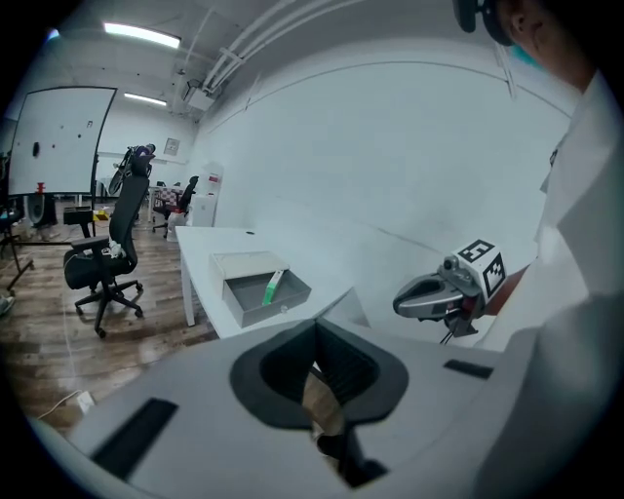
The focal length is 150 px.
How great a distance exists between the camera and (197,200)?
4.955 feet

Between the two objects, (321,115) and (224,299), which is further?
(321,115)

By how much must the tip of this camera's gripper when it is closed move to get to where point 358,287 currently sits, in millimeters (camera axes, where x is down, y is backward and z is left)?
(135, -586, -215)

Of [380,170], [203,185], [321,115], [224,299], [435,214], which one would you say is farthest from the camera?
[203,185]

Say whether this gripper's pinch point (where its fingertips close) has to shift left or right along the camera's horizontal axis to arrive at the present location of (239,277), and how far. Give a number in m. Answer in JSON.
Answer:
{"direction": "left", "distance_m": 0.218}

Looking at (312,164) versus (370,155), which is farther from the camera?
(312,164)

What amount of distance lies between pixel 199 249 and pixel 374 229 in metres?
0.807

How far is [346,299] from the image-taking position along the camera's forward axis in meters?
0.735

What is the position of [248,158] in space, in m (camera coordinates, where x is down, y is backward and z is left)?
(-0.898, -1.247, 0.642)

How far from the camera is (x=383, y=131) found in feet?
1.865

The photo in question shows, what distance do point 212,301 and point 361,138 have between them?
93.7cm

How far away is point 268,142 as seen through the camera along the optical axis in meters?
1.060

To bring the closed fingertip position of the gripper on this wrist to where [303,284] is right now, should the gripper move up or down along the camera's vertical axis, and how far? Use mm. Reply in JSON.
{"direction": "down", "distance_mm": 65}

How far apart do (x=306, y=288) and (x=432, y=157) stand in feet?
2.461

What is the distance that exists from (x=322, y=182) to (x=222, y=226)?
139.7 cm

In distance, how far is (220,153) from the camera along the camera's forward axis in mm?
1721

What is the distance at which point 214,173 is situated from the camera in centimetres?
155.3

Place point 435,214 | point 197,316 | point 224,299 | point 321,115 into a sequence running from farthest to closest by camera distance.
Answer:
point 197,316
point 321,115
point 435,214
point 224,299

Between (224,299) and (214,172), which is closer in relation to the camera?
(224,299)

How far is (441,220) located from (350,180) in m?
0.454

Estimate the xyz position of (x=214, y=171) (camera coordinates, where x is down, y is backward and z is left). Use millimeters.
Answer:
(-1006, -1553, 1262)

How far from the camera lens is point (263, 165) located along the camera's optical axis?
1.097m

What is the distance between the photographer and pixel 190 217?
1608mm

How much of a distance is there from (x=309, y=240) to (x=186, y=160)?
5797 millimetres

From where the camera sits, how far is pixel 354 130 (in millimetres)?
652

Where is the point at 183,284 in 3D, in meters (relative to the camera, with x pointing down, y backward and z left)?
(0.233, -0.776, 0.859)

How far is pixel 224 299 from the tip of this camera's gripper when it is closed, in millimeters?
356
